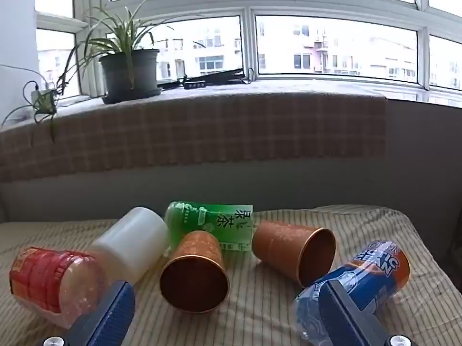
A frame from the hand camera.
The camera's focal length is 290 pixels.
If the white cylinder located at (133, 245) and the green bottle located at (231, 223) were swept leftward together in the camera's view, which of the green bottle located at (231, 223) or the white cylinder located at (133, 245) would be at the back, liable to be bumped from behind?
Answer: the green bottle
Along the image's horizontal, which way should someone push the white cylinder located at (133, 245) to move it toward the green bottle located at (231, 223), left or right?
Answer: right
